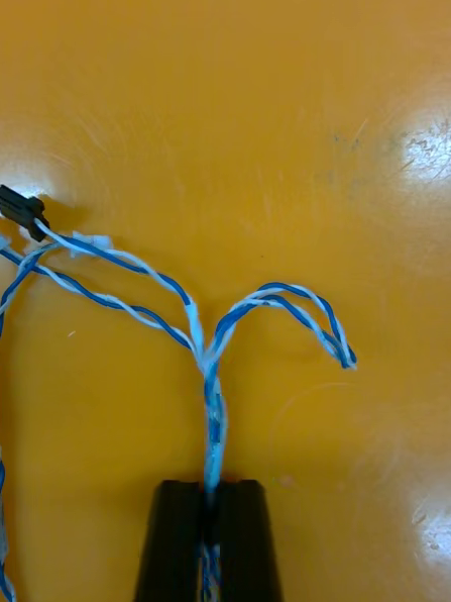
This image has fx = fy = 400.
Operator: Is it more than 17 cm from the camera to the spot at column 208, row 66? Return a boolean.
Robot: false
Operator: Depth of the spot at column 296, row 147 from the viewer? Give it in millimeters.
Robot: Relative to the camera, the spot at column 296, row 147 sits at a depth of 91 mm.
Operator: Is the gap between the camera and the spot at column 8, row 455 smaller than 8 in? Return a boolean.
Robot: true
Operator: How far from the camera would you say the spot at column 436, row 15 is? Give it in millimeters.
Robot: The spot at column 436, row 15 is at a depth of 88 mm.
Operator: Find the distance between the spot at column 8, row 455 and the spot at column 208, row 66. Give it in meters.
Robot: The distance of the spot at column 8, row 455 from the spot at column 208, row 66 is about 0.107 m.
